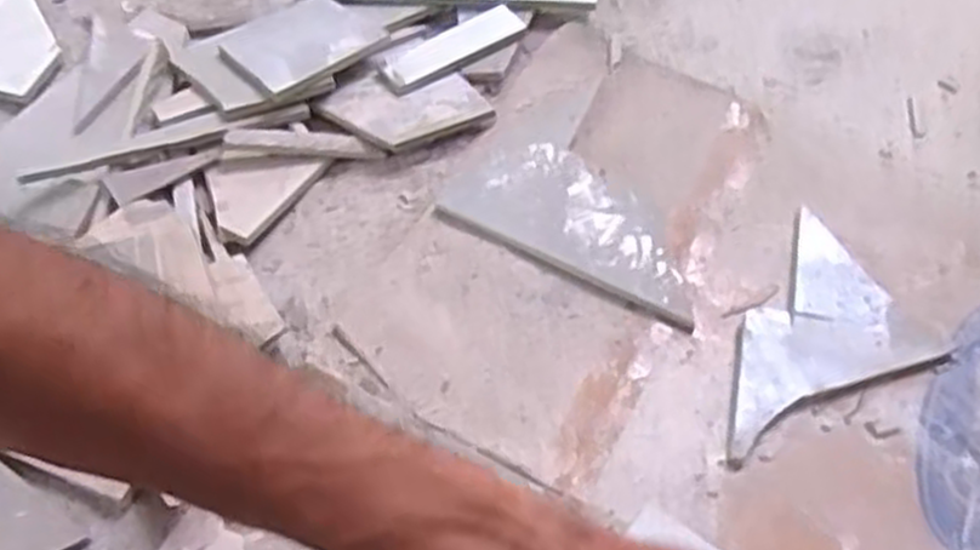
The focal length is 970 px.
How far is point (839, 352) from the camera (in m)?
0.594
